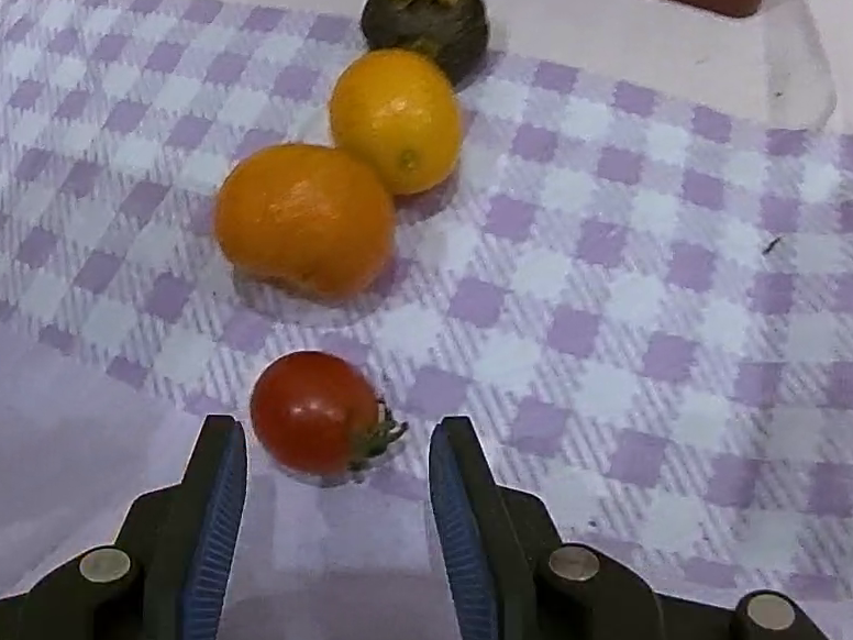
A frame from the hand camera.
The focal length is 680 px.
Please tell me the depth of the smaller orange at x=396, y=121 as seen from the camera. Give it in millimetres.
163
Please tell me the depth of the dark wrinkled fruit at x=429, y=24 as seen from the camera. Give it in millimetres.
188
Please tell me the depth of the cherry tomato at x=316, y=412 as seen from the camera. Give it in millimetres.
140
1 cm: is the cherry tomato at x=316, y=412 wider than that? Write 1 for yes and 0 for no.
1
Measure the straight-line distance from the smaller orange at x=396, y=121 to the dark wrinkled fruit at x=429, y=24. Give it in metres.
0.044
